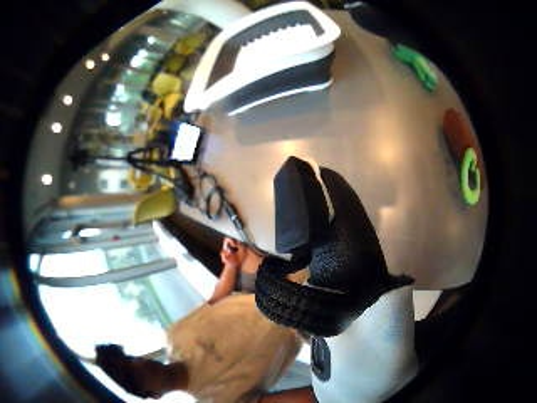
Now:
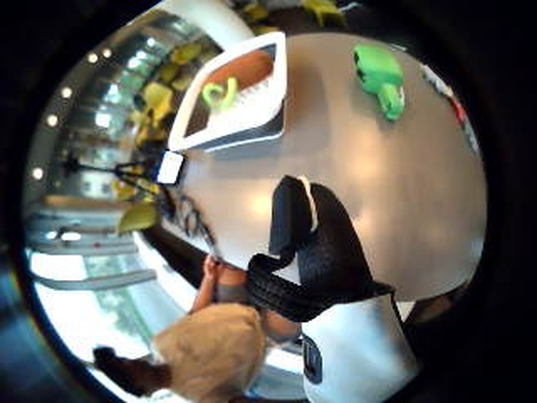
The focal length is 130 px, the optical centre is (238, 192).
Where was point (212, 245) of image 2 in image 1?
[241, 226]
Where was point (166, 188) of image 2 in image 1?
[183, 166]
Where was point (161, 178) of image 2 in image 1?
[177, 155]
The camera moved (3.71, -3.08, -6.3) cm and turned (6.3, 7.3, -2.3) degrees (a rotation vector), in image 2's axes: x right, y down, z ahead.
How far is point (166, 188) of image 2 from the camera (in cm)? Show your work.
Match in image 1: (183, 166)
Lens distortion: small
Corrected for the turn = (183, 166) rotated by (-6.3, -7.3, 2.3) degrees = (164, 177)
Parallax in y = 177 - 188 = -11 px
Pixels from centre = 177 - 192 = -15 px
Depth = (focal length * move down - pixels from centre * move ahead) / parallax = (130 * (-3.08) - (-15) * (-6.3)) / (-11) = (-400.4 - 94.5) / (-11) = -494.9 / (-11) = 45.0 cm
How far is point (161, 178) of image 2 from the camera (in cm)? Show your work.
Match in image 1: (177, 155)
Lens distortion: too large to triangulate
Estimated depth ~ 40.6 cm
